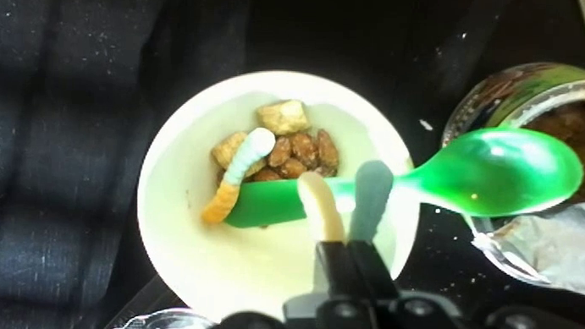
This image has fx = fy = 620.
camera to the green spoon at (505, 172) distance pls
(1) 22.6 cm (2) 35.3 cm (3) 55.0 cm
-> (1) 22.6 cm
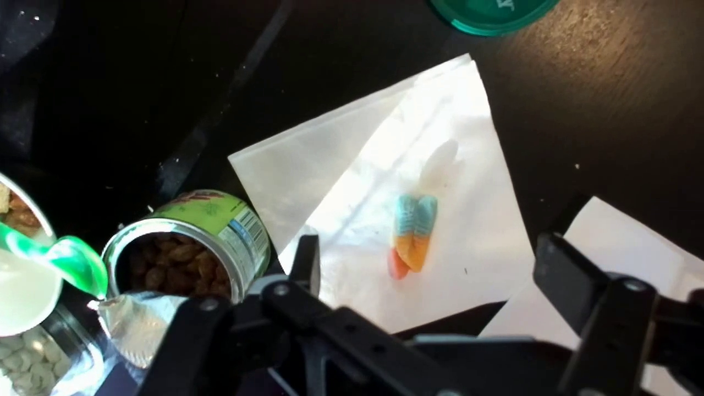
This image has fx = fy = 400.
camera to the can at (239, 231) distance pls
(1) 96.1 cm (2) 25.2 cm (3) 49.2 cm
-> (2) 25.2 cm
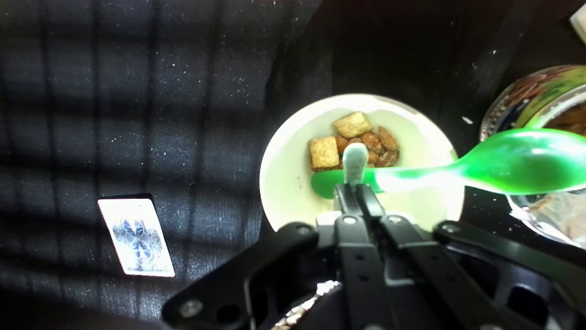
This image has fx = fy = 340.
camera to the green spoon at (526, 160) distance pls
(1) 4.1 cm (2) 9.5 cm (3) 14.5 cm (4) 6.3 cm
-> (3) 14.5 cm
